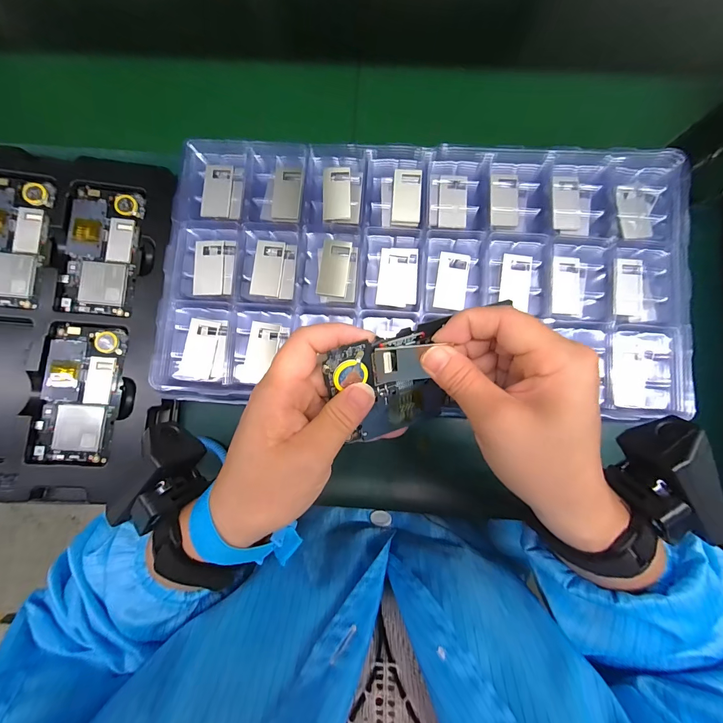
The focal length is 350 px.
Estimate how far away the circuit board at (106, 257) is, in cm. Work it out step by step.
Edge pixels: (110, 185), (94, 314)
True size ≈ 13.0 cm
Apparent size = √((110 - 94)² + (314 - 185)²) = 130 px
Distance from the camera = focal length × true size / apparent size = 350 × 13.0 / 130 = 35.0 cm
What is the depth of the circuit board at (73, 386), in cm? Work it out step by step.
Edge pixels: (96, 326), (74, 464)
True size ≈ 13.0 cm
Apparent size = √((96 - 74)² + (464 - 326)²) = 140 px
Distance from the camera = focal length × true size / apparent size = 350 × 13.0 / 140 = 32.5 cm
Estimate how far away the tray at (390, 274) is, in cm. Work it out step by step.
Edge pixels: (163, 274), (689, 287)
True size ≈ 39.8 cm
Apparent size = √((689 - 163)² + (287 - 274)²) = 526 px
Distance from the camera = focal length × true size / apparent size = 350 × 39.8 / 526 = 26.5 cm
